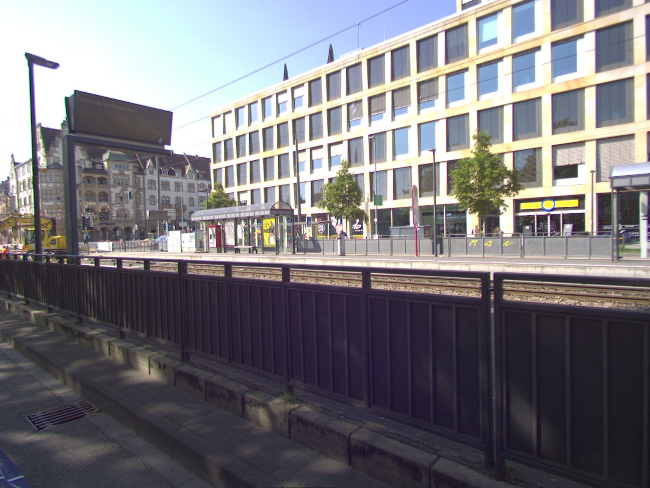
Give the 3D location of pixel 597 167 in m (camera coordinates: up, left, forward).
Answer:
(5.23, -19.16, 29.61)

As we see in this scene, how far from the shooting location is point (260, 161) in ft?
171

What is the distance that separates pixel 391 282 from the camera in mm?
13281

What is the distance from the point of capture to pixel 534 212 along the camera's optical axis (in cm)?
3234

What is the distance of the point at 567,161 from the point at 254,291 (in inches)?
1200

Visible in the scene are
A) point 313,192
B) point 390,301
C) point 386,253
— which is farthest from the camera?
point 313,192

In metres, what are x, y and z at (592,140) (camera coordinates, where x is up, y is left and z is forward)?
(7.11, -18.80, 29.54)

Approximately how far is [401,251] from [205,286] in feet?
39.2

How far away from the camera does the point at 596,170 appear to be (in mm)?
29632

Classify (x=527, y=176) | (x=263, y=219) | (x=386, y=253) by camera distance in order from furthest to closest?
(x=527, y=176), (x=263, y=219), (x=386, y=253)

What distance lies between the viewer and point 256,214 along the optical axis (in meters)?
22.9

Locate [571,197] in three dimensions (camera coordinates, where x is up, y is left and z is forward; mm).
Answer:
(3314, -18048, 30755)

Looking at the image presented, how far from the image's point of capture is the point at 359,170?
1658 inches

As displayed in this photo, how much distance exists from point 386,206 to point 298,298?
34.0 m

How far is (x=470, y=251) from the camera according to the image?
1716cm

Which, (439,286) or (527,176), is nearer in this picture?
(439,286)

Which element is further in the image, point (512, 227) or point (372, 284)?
point (512, 227)

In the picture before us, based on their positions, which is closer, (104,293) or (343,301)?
(104,293)

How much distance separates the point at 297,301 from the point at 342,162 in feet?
97.9

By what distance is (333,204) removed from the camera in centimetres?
3649

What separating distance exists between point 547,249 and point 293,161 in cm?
3661

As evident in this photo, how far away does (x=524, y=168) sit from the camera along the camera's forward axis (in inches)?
1283

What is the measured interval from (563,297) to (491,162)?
19.4 meters
